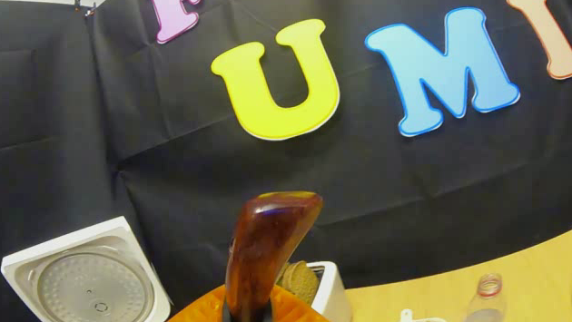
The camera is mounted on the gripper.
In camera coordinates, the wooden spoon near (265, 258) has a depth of nine centimetres.
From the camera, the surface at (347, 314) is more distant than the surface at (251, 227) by forty-one centimetres.
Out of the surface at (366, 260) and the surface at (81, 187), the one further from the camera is the surface at (81, 187).
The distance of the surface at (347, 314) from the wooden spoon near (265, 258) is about fifty-three centimetres.
